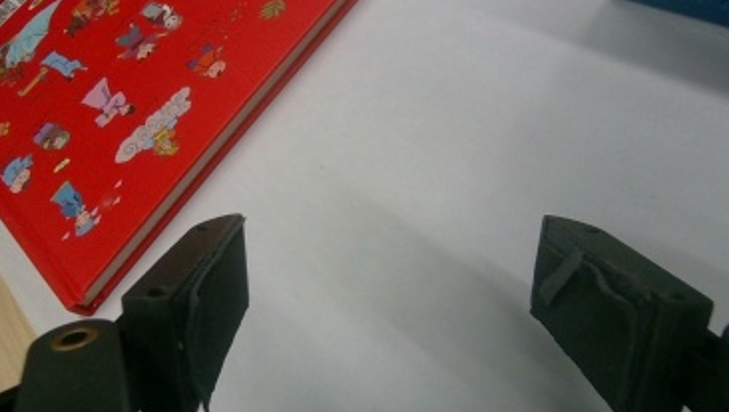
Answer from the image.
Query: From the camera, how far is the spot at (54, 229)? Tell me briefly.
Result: Somewhere near 7 inches.
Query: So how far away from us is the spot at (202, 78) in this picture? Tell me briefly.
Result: I'd estimate 7 inches.
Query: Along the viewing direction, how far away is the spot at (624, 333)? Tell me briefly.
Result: The spot at (624, 333) sits about 3 inches away.
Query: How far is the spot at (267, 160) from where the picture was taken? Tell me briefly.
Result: It's roughly 7 inches from the lens.
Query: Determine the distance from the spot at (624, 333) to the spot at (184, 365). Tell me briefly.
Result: Around 3 inches, point to point.
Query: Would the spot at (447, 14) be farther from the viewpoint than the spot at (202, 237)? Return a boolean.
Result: True
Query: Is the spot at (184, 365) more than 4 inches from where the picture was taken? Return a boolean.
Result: False
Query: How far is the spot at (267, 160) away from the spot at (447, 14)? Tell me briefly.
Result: Straight line: 4 inches.
